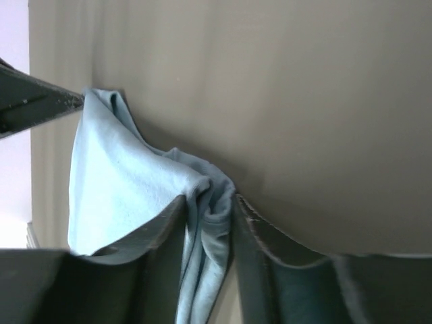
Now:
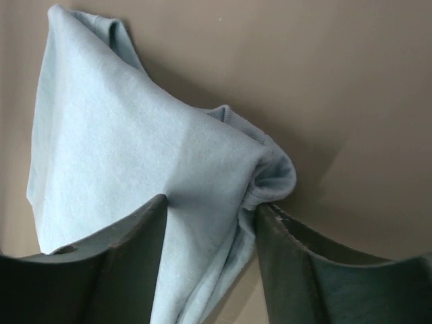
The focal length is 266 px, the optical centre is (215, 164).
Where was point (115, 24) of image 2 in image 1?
[114, 95]
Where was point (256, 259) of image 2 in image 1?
[225, 281]
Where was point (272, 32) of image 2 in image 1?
[209, 82]
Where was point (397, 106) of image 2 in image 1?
[299, 125]
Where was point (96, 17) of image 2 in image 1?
[103, 92]
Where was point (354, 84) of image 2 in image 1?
[267, 112]
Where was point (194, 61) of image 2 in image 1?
[165, 114]
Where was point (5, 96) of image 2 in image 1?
[55, 162]
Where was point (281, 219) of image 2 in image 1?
on the gripper
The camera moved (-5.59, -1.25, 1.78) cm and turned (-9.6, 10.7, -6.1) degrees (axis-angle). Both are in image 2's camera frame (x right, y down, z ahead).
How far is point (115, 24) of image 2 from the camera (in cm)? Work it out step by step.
In image 1: (114, 95)
Lens distortion: small
Corrected for the turn = (114, 95) rotated by (9.6, -10.7, 6.1) degrees = (55, 20)
Shift in x = 55 - 115 = -60 px
Pixels from centre = 55 - 215 = -160 px
Depth = (focal length * move right - pixels from centre * move ahead) / shift = (266 * (-5.59) - (-160) * 1.78) / (-60) = (-1486.94 - (-284.8)) / (-60) = -1202.14 / (-60) = 20.0 cm
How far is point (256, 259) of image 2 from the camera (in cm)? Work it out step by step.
In image 1: (225, 281)
Lens distortion: small
Corrected for the turn = (225, 281) rotated by (9.6, -10.7, 6.1) degrees = (166, 230)
Shift in x = 166 - 256 = -90 px
Pixels from centre = 166 - 215 = -49 px
Depth = (focal length * move right - pixels from centre * move ahead) / shift = (266 * (-5.59) - (-49) * 1.78) / (-90) = (-1486.94 - (-87.22)) / (-90) = -1399.72 / (-90) = 15.6 cm
